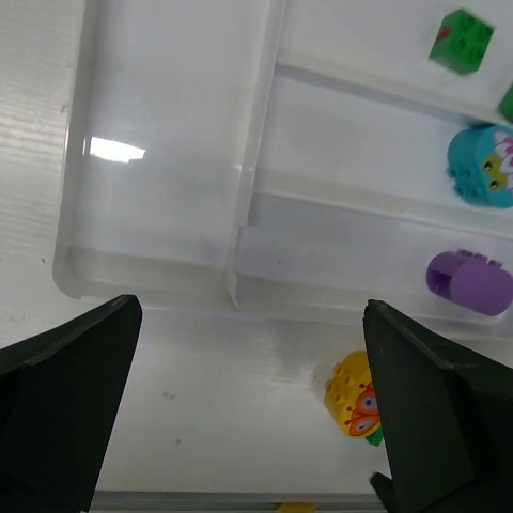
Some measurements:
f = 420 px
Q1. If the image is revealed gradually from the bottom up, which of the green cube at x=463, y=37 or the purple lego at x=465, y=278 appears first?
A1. The purple lego

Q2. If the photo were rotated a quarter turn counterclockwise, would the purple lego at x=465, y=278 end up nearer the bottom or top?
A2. Top

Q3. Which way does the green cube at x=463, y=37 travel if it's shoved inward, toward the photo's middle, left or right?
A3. Left

